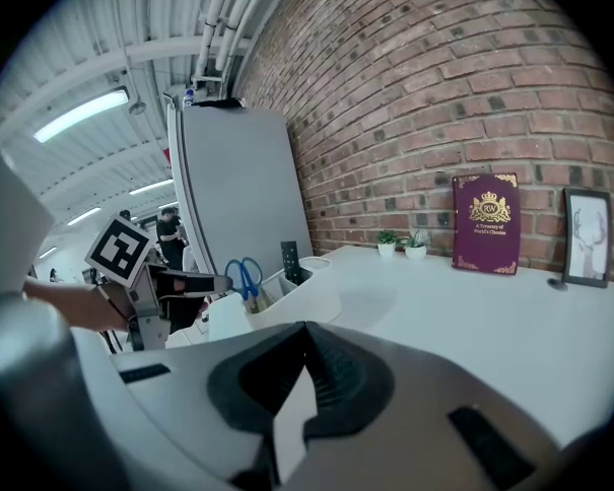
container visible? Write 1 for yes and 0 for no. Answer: 1
